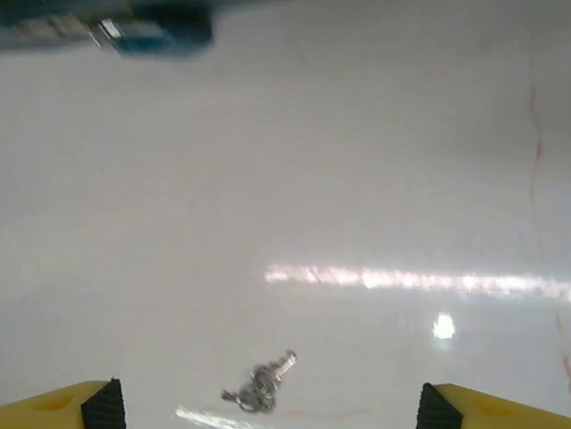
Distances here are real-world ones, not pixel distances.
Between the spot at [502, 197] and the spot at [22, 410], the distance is 14.0 cm.
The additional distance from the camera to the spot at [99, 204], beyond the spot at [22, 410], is 15.2 cm.
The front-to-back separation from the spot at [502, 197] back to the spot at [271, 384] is 6.6 cm.
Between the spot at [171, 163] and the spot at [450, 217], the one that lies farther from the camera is the spot at [171, 163].
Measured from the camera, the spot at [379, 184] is 16.3 cm away.
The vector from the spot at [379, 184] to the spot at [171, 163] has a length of 8.9 cm.
